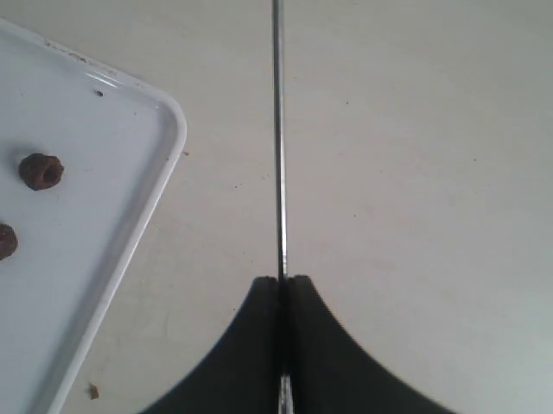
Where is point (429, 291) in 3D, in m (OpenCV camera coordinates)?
(0.112, 0.074, 0.311)

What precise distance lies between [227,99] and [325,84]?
75mm

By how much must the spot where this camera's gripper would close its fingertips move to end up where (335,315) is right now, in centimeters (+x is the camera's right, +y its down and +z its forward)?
(4.1, 5.5, 18.3)

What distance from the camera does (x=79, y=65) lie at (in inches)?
11.78

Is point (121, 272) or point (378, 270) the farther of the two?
point (378, 270)

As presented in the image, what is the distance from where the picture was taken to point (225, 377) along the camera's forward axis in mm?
71

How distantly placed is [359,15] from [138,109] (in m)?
0.183

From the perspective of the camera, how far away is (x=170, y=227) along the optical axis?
0.299 meters

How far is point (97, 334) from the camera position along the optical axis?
28.6cm

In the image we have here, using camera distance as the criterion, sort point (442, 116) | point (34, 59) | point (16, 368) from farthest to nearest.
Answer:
1. point (442, 116)
2. point (34, 59)
3. point (16, 368)

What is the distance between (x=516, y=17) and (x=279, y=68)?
7.87 inches

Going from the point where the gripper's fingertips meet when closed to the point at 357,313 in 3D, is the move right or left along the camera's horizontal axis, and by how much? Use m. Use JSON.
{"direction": "right", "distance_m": 0.057}

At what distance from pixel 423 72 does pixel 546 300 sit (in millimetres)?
193

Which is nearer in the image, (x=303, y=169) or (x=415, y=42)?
(x=303, y=169)

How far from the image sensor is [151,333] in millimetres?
290

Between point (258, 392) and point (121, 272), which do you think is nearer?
point (258, 392)

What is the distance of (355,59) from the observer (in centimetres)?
32.9

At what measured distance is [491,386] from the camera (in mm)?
306

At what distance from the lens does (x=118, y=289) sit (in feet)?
0.953

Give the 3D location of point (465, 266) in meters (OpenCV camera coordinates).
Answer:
(0.140, 0.056, 0.316)

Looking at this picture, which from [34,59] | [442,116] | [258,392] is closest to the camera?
[258,392]

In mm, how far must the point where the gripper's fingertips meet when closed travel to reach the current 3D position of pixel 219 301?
186

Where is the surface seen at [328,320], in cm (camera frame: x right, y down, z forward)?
(1.1, 2.8, 9.1)

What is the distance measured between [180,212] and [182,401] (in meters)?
0.243

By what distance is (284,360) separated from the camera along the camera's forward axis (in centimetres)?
11.3

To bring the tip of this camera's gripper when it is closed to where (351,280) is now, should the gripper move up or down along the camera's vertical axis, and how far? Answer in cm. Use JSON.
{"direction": "down", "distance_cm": 3.2}

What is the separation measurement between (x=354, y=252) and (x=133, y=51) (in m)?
0.217
